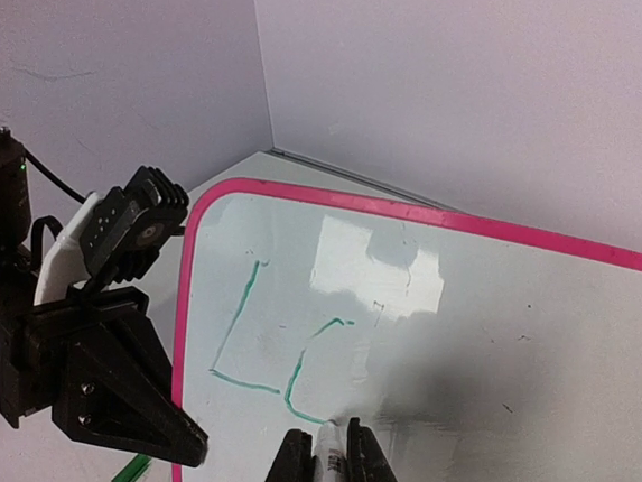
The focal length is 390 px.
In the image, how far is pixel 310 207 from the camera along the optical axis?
0.437 ft

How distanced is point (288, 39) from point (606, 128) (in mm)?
512

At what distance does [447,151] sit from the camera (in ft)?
1.74

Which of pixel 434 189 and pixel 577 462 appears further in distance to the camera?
pixel 434 189

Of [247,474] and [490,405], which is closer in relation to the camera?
[490,405]

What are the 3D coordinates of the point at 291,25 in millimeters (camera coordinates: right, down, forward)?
(-50, -364, 583)

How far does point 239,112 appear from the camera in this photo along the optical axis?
687 millimetres

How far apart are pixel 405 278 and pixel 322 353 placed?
40mm

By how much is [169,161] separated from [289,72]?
0.861ft

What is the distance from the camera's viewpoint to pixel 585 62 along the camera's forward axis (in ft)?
1.09

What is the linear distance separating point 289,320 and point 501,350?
0.244 ft

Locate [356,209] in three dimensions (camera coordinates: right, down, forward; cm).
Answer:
(1.2, -1.1, 12.7)

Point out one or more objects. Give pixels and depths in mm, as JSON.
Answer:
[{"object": "marker", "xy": [329, 464], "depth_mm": 72}]

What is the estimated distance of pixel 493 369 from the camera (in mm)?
112

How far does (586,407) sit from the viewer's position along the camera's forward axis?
0.325 ft

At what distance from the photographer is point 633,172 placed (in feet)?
1.16

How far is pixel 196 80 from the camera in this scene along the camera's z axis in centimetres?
58.9

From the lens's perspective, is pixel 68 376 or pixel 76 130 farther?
pixel 76 130
